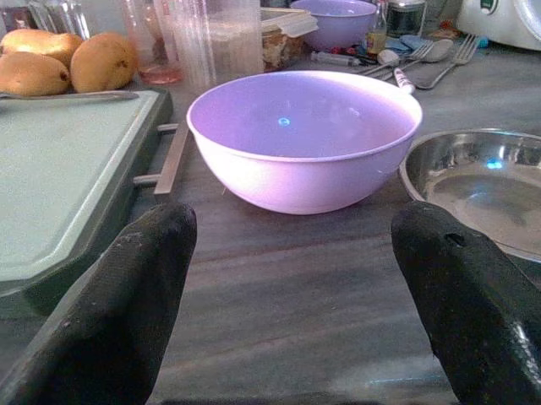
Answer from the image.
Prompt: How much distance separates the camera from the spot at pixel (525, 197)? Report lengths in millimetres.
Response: around 216 millimetres

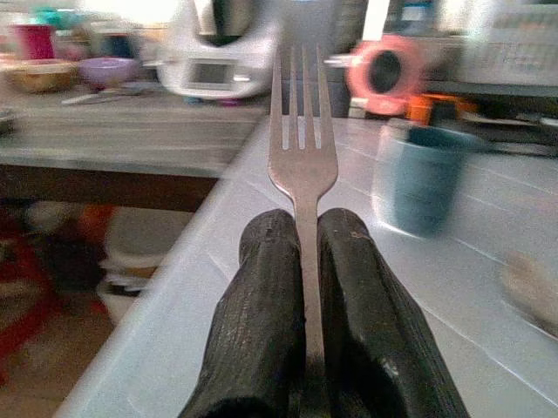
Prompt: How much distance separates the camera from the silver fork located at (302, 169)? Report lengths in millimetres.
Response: around 121 millimetres

